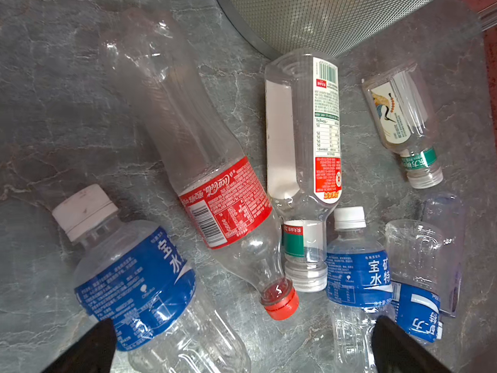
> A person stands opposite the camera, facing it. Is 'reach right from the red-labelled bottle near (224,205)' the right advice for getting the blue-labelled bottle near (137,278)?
yes
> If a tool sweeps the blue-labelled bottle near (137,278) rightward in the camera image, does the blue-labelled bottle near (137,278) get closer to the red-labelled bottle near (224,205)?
yes
